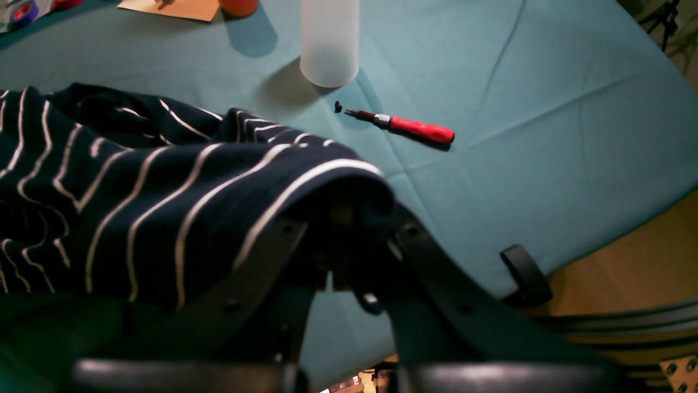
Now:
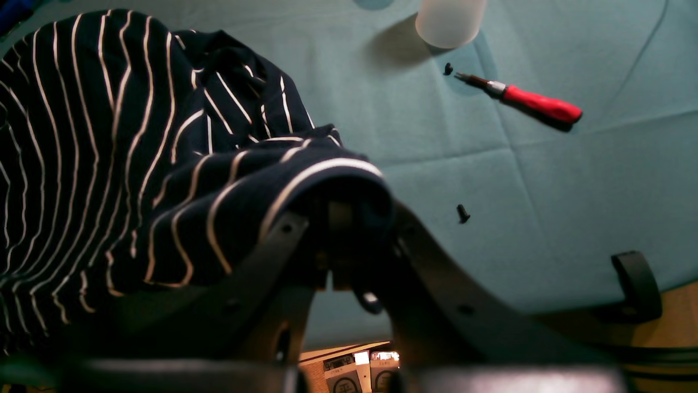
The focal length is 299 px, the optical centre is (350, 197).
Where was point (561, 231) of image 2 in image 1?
[458, 240]
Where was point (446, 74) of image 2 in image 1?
[337, 112]
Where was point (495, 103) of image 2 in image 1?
[384, 133]
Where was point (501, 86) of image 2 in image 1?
[387, 117]
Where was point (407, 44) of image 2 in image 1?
[295, 87]
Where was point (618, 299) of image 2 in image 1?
[514, 290]
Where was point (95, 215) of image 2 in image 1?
out of view
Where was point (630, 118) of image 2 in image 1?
[493, 131]
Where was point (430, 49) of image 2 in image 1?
[318, 90]
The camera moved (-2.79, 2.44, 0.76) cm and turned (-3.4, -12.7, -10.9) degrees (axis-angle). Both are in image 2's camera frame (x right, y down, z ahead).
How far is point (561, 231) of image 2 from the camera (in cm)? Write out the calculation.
Same point in image 1: (458, 240)
Lens distortion: small
With the camera's turn undone = (458, 240) rotated by (3.4, 12.7, 10.9) degrees = (529, 254)
Disparity in x = 529 − 561 = -32 px
Pixels from centre = 529 − 350 = 179 px
Depth = (focal length × move right − pixels from centre × move ahead) ÷ disparity = (299 × (-2.79) − 179 × 0.76) ÷ (-32) = (-834.21 − 136.04) ÷ (-32) = -970.25 ÷ (-32) = 30.3 cm
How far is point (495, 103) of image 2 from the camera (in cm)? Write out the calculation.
Same point in image 1: (384, 133)
Lens distortion: small
With the camera's turn undone = (384, 133) rotated by (3.4, 12.7, 10.9) degrees = (469, 125)
Disparity in x = 469 − 495 = -26 px
Pixels from centre = 469 − 350 = 119 px
Depth = (focal length × move right − pixels from centre × move ahead) ÷ disparity = (299 × (-2.79) − 119 × 0.76) ÷ (-26) = (-834.21 − 90.44) ÷ (-26) = -924.65 ÷ (-26) = 35.6 cm
